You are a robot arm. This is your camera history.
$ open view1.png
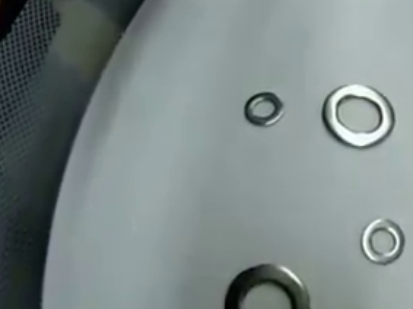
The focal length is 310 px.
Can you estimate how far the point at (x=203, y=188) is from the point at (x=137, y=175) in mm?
As the crow flies, the point at (x=137, y=175) to the point at (x=203, y=188) is 37 millimeters.
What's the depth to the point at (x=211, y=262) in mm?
From where the picture was taken, the point at (x=211, y=262) is about 128 millimeters away.
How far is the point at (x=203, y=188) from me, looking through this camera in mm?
In this image, the depth of the point at (x=203, y=188) is roughly 143 millimeters.
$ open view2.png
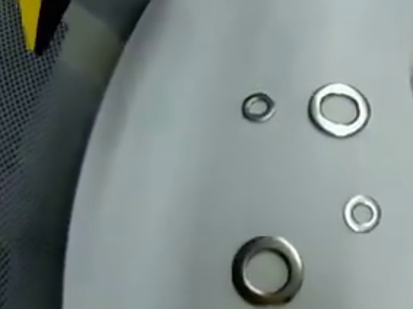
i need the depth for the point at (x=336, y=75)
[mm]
Measured from the camera, the point at (x=336, y=75) is 174 millimeters away.
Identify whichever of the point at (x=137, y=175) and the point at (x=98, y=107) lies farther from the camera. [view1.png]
Checking the point at (x=137, y=175) against the point at (x=98, y=107), the farther from the camera turns out to be the point at (x=98, y=107).
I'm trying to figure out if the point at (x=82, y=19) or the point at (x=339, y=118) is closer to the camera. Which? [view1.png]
Of the point at (x=339, y=118) and the point at (x=82, y=19), the one nearer the lens is the point at (x=339, y=118).
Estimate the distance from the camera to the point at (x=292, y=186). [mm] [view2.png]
The camera's distance to the point at (x=292, y=186) comes out to 154 millimeters.
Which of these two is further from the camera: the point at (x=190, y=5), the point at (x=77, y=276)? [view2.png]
Checking the point at (x=190, y=5) against the point at (x=77, y=276), the farther from the camera turns out to be the point at (x=190, y=5).
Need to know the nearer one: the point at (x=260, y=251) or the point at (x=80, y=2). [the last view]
Looking at the point at (x=260, y=251) and the point at (x=80, y=2), the camera sits closer to the point at (x=260, y=251).
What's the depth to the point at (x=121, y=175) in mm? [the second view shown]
The z-distance from the camera to the point at (x=121, y=175) is 187 millimeters.
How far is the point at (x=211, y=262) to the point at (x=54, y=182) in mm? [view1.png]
The point at (x=54, y=182) lies at a distance from the point at (x=211, y=262) of about 116 millimeters.
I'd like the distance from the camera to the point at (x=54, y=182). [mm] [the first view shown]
From the lens, the point at (x=54, y=182) is about 180 millimeters away.
